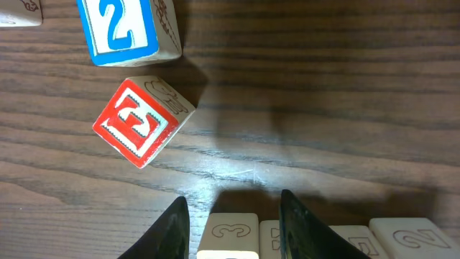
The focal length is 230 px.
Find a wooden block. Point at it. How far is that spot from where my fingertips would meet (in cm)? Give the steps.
Where the fingertips would meet: pixel (227, 214), depth ≈ 9.5 cm
Wooden block: pixel (231, 234), depth ≈ 11.9 cm
Ahead = object depth - fingertip depth = 11.9 - 9.5 = 2.4 cm
Right of the fingertips ≈ 0.2 cm
Down from the fingertips ≈ 2.0 cm
Total distance = sqrt(ahead^2 + right^2 + down^2) = sqrt(2.4^2 + 0.2^2 + 2.0^2) = 3.1 cm
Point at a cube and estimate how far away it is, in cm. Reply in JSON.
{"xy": [13, 14], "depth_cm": 11.0}
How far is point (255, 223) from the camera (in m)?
0.127
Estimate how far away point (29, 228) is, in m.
0.160
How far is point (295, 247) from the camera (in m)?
0.075
